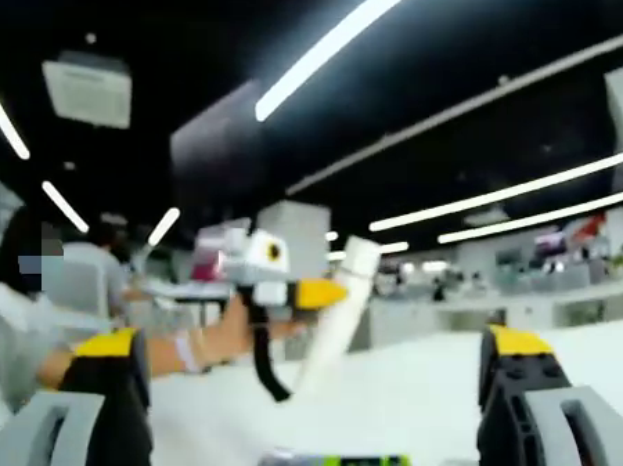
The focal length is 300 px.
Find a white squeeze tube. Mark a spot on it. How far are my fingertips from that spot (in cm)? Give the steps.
Where the fingertips would meet: pixel (339, 325), depth ≈ 12.8 cm
White squeeze tube: pixel (338, 320), depth ≈ 26.2 cm
Ahead = object depth - fingertip depth = 26.2 - 12.8 = 13.4 cm
Right of the fingertips ≈ 1.1 cm
Down from the fingertips ≈ 5.2 cm
Straight-line distance = sqrt(ahead^2 + right^2 + down^2) = sqrt(13.4^2 + 1.1^2 + 5.2^2) = 14.4 cm
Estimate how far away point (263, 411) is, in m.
0.381
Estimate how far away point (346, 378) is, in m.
0.585
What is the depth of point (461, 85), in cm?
252.2
